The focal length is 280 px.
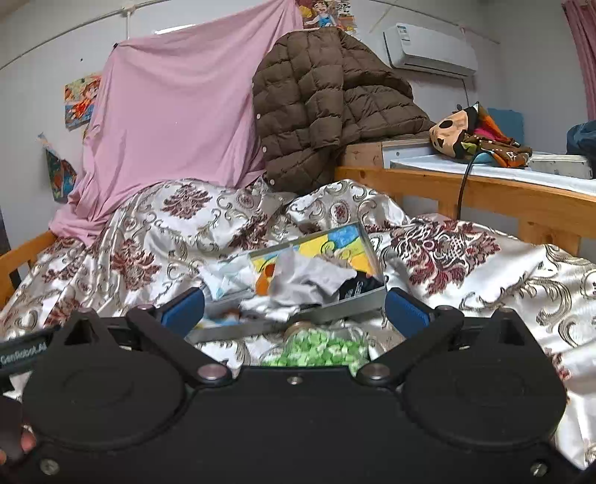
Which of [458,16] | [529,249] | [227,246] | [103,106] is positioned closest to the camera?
[529,249]

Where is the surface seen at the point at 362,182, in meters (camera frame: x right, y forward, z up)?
(0.186, 0.809, 0.142)

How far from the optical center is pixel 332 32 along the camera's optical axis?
2.945ft

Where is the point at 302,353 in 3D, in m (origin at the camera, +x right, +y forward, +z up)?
(0.004, 0.323, -0.152)

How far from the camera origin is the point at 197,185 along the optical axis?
998 millimetres

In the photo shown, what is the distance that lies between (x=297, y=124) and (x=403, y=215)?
0.57 metres

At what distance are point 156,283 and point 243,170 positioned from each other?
0.78 m

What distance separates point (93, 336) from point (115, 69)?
1.61 m

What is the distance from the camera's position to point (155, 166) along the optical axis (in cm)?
118.4

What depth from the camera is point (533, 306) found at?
10.02 inches

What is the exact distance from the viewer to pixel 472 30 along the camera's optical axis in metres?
1.75

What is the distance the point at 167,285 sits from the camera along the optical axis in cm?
66.5

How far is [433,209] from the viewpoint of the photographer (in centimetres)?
55.0

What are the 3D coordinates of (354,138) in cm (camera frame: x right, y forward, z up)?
(18.4, 89.6, 31.0)

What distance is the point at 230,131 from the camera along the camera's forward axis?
1291 millimetres

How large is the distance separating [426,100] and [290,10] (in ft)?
3.68

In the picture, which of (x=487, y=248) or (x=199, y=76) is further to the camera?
(x=199, y=76)

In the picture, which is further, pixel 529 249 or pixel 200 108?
pixel 200 108

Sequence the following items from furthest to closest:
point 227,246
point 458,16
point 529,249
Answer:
point 458,16 → point 227,246 → point 529,249

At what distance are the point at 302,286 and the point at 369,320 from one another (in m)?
0.12

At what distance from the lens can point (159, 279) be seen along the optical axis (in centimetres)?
69.6

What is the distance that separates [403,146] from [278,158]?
1.676ft

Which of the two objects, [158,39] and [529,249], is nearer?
[529,249]
